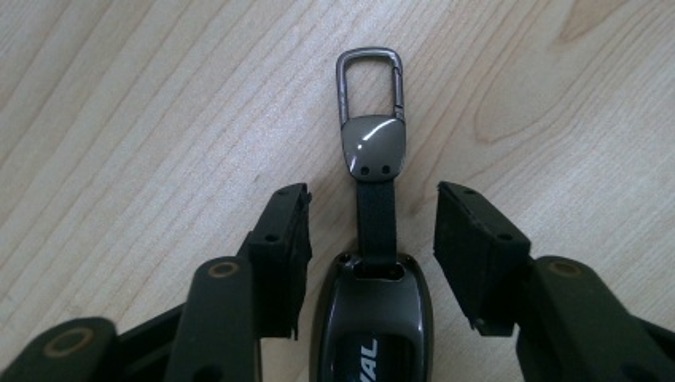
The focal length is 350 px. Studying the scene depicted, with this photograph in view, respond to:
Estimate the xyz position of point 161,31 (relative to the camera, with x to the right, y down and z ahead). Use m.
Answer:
(-0.058, -0.053, 0.113)

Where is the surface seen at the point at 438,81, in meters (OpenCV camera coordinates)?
(0.034, -0.037, 0.116)

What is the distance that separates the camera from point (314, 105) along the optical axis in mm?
117

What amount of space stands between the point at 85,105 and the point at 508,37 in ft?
0.473

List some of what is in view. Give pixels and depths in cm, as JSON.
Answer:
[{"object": "car key fob", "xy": [371, 317], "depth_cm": 11.2}]

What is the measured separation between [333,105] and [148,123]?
0.209 ft

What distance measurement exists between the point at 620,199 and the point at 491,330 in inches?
3.31

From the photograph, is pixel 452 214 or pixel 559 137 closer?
pixel 452 214

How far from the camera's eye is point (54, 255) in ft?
0.410

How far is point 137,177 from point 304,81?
6.7cm

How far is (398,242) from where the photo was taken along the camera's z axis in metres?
0.124

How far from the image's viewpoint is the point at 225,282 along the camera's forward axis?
6.4 centimetres

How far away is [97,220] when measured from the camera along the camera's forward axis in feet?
0.404

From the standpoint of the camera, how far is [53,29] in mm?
113

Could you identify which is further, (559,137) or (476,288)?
(559,137)

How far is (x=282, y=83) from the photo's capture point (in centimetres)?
11.6

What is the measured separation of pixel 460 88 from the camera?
116 mm
